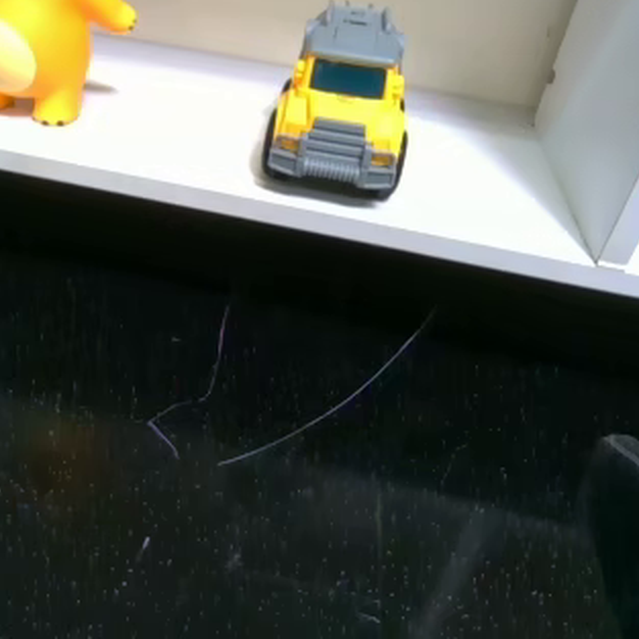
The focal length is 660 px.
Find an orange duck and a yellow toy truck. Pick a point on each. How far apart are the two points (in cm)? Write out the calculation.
Orange duck: pixel (15, 7), depth ≈ 30.4 cm
Yellow toy truck: pixel (343, 99), depth ≈ 28.7 cm
Gap in the image plane ≈ 15.6 cm
Depth gap = 30.4 - 28.7 = 1.7 cm
Distance = √(gap in the image plane² + depth gap²) = √(15.6² + 1.7²) = 15.7 cm
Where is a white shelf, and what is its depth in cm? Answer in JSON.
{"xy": [199, 129], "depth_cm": 35.4}
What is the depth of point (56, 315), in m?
0.365
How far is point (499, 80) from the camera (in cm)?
43.0
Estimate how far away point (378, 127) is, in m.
0.280
